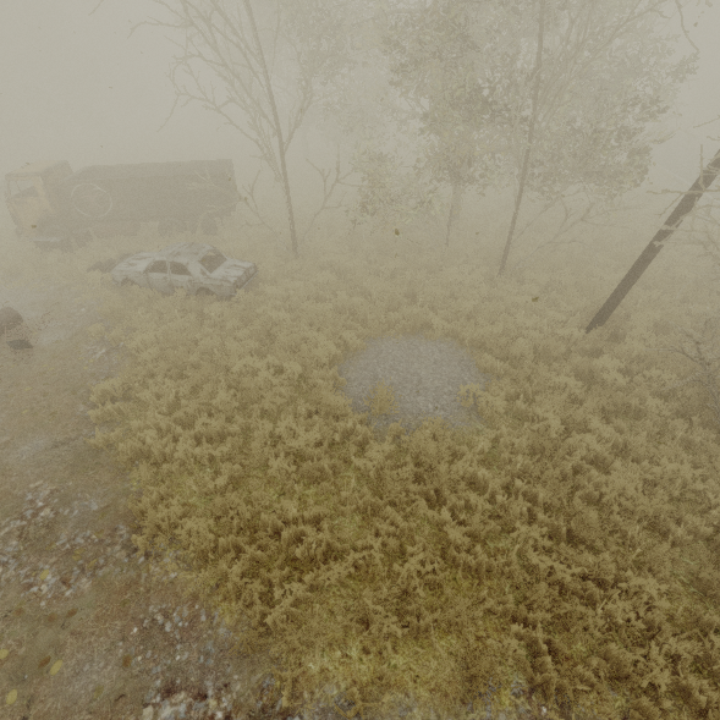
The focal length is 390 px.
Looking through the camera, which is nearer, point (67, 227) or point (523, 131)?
point (523, 131)

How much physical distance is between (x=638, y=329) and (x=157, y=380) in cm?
1134

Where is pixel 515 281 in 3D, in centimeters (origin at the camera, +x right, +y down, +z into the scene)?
(478, -244, 1225)

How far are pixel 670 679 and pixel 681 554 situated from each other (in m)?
1.93

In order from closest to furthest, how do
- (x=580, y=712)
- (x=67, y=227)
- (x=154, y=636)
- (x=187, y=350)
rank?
(x=580, y=712), (x=154, y=636), (x=187, y=350), (x=67, y=227)

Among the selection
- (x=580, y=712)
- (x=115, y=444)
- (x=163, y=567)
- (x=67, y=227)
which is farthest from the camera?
(x=67, y=227)

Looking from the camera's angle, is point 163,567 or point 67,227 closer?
point 163,567

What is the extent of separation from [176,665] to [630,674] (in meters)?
5.29

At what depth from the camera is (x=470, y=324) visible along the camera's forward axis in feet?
32.7

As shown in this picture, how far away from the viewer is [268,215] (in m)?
17.0

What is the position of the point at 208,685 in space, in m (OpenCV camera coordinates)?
(-1.79, 3.81, 4.58)

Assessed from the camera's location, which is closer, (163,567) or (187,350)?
(163,567)

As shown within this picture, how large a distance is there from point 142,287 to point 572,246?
14351 mm

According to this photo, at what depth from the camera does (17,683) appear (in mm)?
4545

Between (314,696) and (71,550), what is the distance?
4155 millimetres

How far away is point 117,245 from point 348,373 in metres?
11.8

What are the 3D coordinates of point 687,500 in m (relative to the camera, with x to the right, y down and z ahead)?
(5.36, 2.30, 6.62)

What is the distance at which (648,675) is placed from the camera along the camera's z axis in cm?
447

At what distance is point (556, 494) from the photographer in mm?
6526

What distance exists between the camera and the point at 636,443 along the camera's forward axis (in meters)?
7.07

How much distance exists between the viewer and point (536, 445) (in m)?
6.85

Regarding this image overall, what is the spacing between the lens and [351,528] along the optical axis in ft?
19.6
